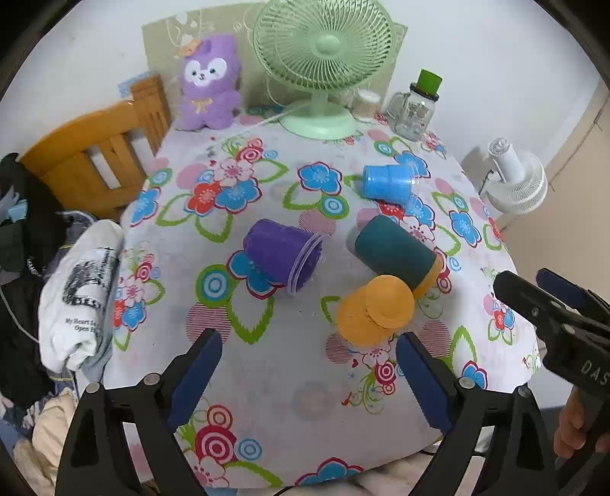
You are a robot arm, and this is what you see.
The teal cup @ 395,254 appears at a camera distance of 267 millimeters.
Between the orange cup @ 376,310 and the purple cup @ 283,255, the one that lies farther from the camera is the purple cup.
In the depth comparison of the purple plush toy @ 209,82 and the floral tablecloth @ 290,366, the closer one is the floral tablecloth.
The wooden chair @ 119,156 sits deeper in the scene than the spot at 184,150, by 60 millimeters.
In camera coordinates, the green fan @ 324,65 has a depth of 255 millimeters.
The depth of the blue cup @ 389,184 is 321 millimeters.
